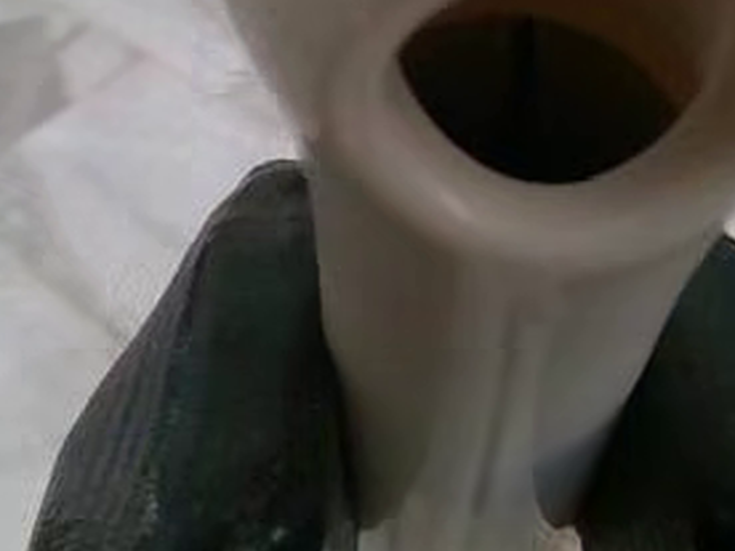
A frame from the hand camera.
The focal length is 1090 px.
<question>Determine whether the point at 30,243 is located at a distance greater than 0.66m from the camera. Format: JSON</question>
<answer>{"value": true}</answer>
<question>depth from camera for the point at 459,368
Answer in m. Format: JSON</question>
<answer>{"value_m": 0.063}</answer>
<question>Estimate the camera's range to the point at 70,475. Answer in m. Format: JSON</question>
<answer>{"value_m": 0.065}</answer>
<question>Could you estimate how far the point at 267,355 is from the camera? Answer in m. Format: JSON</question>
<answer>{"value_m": 0.066}</answer>
